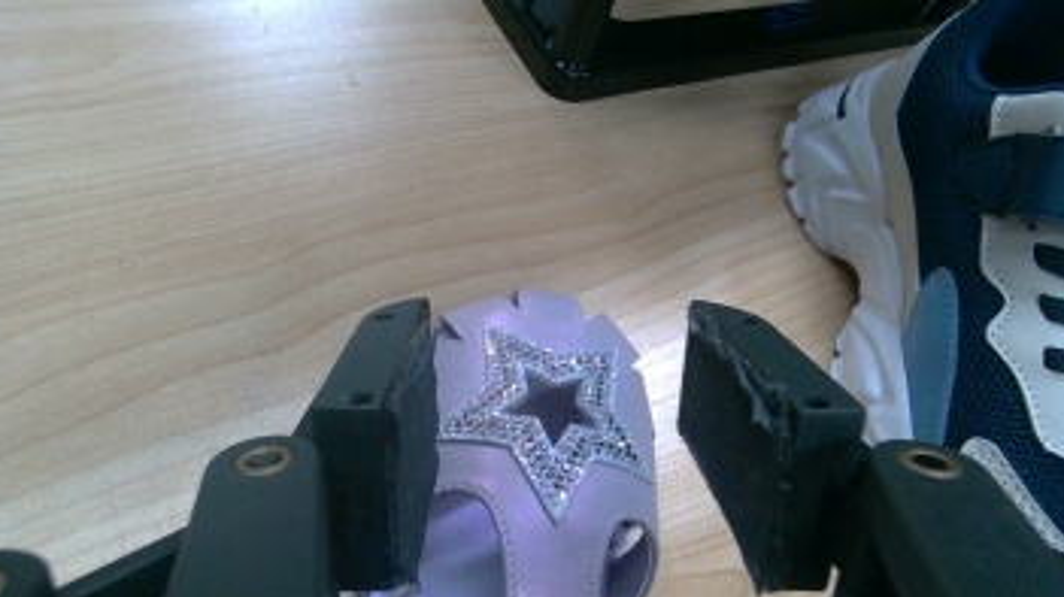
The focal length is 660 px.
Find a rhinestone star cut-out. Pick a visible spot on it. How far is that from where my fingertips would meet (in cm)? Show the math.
Where the fingertips would meet: at (576, 375), depth: about 11.2 cm
Rhinestone star cut-out: at (498, 419), depth: about 13.6 cm
Ahead = object depth - fingertip depth = 13.6 - 11.2 = 2.4 cm
Right of the fingertips: about -1.4 cm
Down from the fingertips: about 1.0 cm
Straight-line distance = sqrt(ahead^2 + right^2 + down^2) = sqrt(2.4^2 + (-1.4)^2 + 1.0^2) = 3.0 cm
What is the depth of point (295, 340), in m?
0.19
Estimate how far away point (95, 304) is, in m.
0.18
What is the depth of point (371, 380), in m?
0.09
